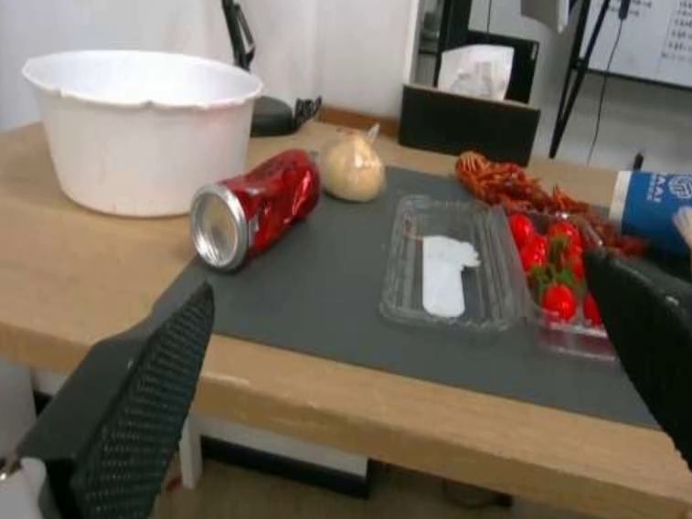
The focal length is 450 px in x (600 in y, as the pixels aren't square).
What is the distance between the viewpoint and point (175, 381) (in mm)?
98

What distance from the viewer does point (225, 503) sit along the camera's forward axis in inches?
45.49

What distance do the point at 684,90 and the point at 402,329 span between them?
2.79 m

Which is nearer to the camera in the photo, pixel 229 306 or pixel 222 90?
pixel 229 306

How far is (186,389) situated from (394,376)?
0.690 feet

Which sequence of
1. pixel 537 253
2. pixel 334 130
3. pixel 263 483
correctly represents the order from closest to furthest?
pixel 537 253, pixel 334 130, pixel 263 483

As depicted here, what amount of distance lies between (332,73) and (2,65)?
2.508 feet

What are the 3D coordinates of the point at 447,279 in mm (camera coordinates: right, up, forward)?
(90, -13, 394)

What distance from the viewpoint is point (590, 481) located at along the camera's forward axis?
247 mm

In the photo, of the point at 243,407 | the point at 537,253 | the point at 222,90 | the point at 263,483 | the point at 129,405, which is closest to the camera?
the point at 129,405

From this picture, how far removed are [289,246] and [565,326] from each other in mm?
242

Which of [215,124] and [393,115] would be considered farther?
[393,115]

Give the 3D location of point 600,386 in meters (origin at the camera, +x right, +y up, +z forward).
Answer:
(0.180, -0.067, 0.310)

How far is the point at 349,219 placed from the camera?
48.7 centimetres

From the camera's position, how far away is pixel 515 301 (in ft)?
1.10

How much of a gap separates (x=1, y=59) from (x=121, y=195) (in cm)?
84.2

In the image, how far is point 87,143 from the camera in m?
0.40

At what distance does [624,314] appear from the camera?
3.88 inches

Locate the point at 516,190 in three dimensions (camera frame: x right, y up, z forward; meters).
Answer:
(0.217, 0.066, 0.558)

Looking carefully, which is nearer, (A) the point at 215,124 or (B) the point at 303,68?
(A) the point at 215,124

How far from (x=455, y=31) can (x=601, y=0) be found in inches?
71.67

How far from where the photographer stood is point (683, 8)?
218.3cm

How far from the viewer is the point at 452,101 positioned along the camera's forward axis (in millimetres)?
727
